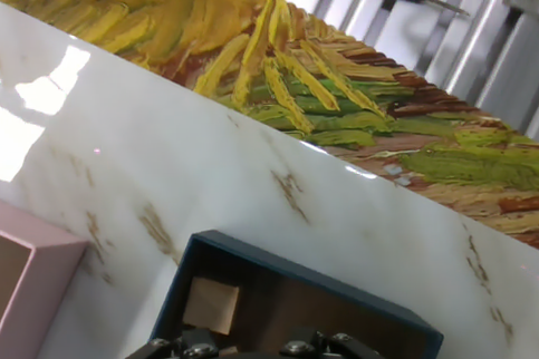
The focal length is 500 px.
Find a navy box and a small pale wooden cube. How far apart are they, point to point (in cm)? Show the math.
Navy box: pixel (290, 297), depth ≈ 34.3 cm
Small pale wooden cube: pixel (211, 306), depth ≈ 31.8 cm
Offset in the image plane ≈ 5.2 cm
Depth offset = 34.3 − 31.8 = 2.5 cm
Total distance = √(offset in the image plane² + depth offset²) = √(5.2² + 2.5²) = 5.8 cm
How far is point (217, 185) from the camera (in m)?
0.351
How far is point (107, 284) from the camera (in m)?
0.354
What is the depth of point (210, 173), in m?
0.352
